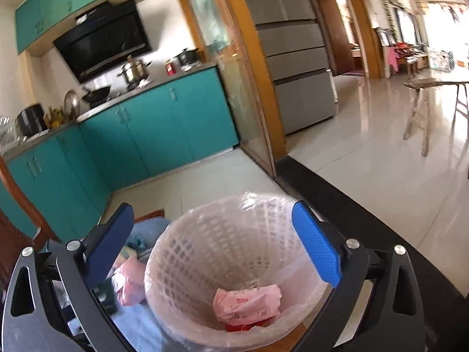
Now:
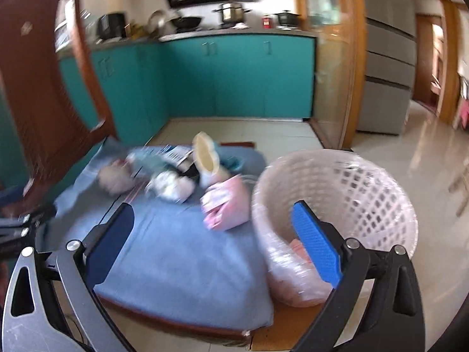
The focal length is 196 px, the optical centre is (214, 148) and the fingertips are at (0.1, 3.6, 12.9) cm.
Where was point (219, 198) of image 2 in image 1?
[120, 281]
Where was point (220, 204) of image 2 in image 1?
[122, 286]
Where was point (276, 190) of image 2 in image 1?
[173, 257]
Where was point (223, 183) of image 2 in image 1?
[120, 267]
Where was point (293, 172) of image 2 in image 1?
[190, 233]
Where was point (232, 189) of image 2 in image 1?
[126, 272]
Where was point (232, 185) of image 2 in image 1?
[126, 267]
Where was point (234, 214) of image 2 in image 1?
[136, 291]
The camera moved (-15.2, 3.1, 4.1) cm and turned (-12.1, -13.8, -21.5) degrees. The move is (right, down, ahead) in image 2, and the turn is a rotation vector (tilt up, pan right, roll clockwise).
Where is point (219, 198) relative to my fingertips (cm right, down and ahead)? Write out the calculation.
In image 1: (120, 281)
Lens distortion: too large to triangulate
Estimated depth: about 26.1 cm
Right of the camera = (x - centre x) * depth / focal length = (219 - 214) * 26.1 / 196 = 0.7 cm
Down from the camera = (y - centre y) * depth / focal length = (198 - 148) * 26.1 / 196 = 6.7 cm
From the fingertips = (right, down, depth) - fingertips = (0.7, 6.7, 26.1) - (0.1, 3.6, 12.9) = (0.6, 3.1, 13.2) cm
Between the fingers? no
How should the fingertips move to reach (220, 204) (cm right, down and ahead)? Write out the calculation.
In image 1: (122, 286)
Lens distortion: too large to triangulate
Estimated depth: about 25.6 cm
Right of the camera: about 0.8 cm
Down from the camera: about 7.5 cm
From the fingertips = (right, down, depth) - fingertips = (0.8, 7.5, 25.6) - (0.1, 3.6, 12.9) = (0.7, 3.9, 12.7) cm
Between the fingers? no
